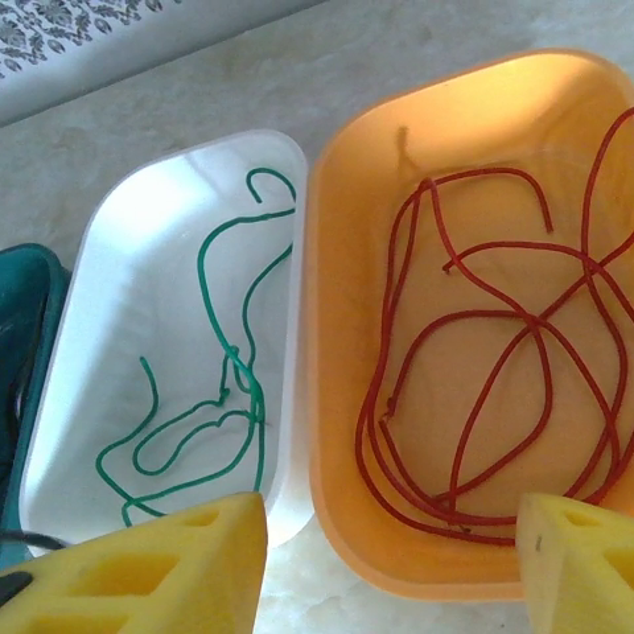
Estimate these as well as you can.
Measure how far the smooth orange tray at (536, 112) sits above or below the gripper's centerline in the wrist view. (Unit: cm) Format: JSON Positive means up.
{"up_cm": 5.3}
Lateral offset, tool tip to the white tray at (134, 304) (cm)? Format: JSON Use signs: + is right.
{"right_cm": -17.4}
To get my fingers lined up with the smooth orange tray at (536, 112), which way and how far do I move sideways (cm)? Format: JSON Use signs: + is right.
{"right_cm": 8.2}
